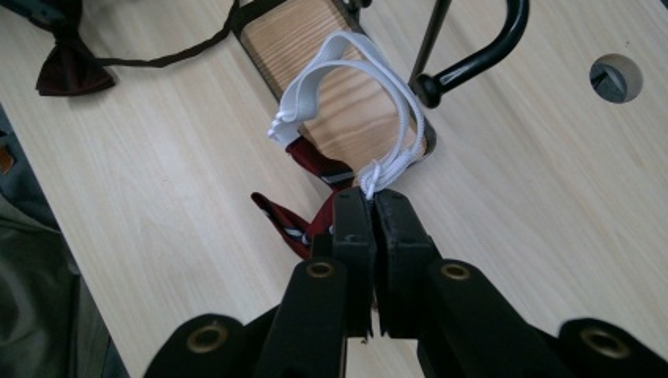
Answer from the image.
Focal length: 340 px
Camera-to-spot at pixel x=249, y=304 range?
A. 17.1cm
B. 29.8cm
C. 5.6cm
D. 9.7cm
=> B. 29.8cm
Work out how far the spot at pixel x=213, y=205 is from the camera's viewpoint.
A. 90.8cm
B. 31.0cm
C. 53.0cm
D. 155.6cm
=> B. 31.0cm
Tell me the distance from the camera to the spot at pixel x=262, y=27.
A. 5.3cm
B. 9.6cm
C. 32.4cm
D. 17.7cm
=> C. 32.4cm
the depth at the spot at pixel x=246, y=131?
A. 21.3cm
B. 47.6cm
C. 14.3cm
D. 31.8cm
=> D. 31.8cm
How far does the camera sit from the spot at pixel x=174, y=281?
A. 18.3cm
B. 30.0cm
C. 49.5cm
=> B. 30.0cm
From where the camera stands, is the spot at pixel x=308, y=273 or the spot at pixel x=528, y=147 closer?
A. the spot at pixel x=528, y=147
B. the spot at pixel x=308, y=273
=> B. the spot at pixel x=308, y=273
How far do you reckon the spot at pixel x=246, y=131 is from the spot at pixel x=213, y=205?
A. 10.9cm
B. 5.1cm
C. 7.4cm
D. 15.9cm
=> C. 7.4cm
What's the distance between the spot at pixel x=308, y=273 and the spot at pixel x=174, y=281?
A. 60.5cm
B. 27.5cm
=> B. 27.5cm
